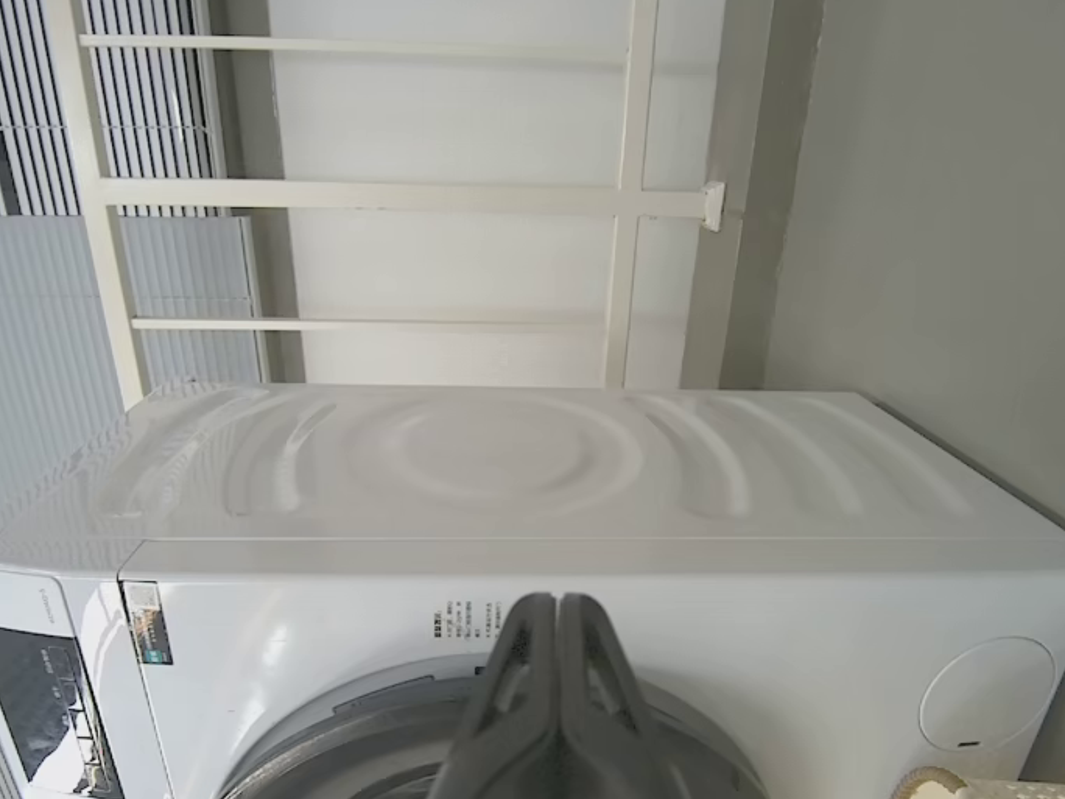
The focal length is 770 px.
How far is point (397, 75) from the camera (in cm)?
108.8
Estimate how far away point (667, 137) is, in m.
1.160
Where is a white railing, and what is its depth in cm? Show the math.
Location: (622, 201)
Edges: (73, 168), (643, 146)
Size in the image = √((643 - 73)² + (168 - 146)²) = 570 px
Actual size ≈ 77.2 cm
Distance from the camera = focal length × actual size / size in the image = 770 × 77.2 / 570 = 104.3 cm
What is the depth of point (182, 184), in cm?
101.5
